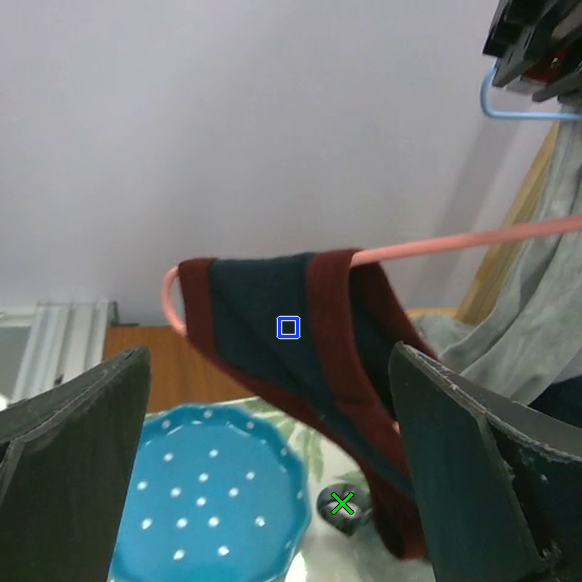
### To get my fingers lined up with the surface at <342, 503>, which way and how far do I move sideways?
6.4 cm to the right to line up with the surface at <342, 503>.

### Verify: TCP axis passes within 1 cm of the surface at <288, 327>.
no

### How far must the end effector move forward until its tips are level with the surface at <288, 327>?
Looks like 2.8 cm.

